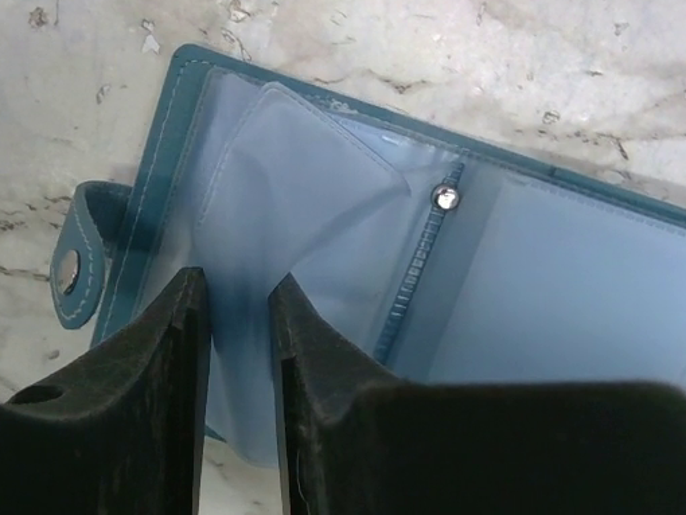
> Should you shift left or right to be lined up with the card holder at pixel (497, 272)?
Right
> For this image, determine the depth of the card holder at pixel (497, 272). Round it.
6in
